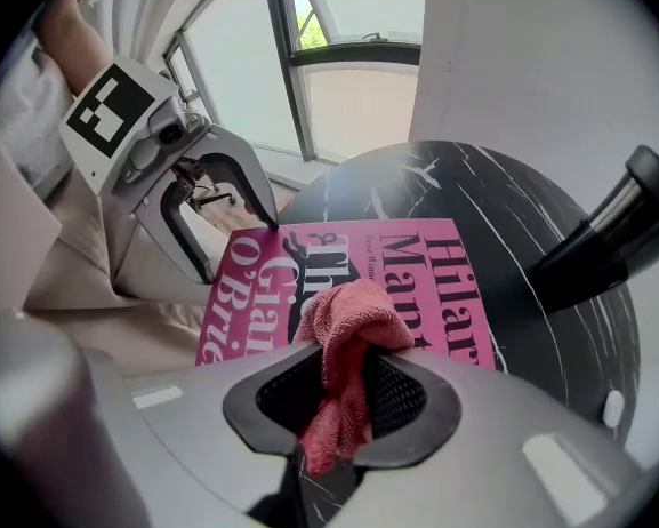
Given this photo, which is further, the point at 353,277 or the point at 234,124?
the point at 234,124

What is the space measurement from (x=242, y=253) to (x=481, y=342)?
228 millimetres

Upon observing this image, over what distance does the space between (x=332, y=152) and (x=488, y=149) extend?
127.7cm

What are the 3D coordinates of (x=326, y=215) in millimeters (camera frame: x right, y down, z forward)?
(-5, -62, 216)

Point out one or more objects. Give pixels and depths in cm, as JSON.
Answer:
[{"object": "salmon cloth", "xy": [347, 312], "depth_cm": 9.2}]

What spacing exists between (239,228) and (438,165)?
136.4 centimetres

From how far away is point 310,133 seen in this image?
1.200m

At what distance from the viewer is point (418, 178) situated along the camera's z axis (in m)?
0.229

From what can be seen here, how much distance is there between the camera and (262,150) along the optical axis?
1688 mm

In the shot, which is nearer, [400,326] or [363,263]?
[400,326]

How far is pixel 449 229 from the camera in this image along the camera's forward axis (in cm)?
14.7

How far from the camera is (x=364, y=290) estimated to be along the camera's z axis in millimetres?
103

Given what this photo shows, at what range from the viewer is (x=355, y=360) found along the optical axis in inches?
3.66

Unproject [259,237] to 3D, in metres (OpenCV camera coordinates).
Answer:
(-0.074, -0.028, 0.177)

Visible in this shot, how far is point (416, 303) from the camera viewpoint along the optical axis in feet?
0.402

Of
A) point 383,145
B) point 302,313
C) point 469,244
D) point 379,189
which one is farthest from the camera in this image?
point 383,145

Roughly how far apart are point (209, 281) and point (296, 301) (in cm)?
9.2

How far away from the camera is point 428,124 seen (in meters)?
0.458
